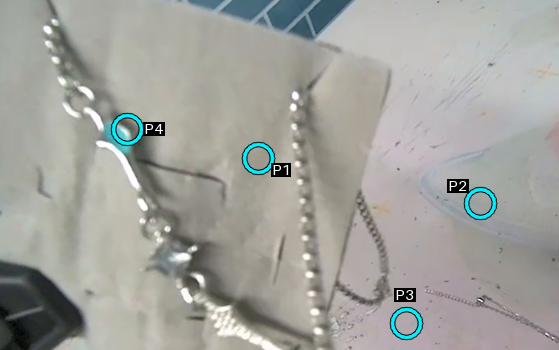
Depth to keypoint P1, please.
about 0.101 metres
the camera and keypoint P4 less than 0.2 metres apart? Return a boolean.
true
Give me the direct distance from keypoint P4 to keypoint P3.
about 0.328 metres
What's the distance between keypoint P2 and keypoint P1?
about 0.379 metres
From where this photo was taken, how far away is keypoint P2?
about 0.428 metres
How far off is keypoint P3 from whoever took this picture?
about 0.378 metres
